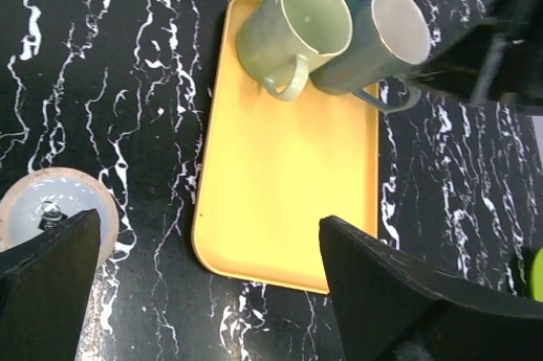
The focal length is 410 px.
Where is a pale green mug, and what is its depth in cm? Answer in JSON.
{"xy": [268, 42], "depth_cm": 38.4}
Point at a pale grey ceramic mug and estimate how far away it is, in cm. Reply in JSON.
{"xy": [391, 35], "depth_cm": 39.3}
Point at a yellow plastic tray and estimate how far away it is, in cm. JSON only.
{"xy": [291, 163], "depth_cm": 43.6}
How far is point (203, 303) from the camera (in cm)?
35.6
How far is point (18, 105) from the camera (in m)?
0.322
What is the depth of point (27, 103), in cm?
32.6
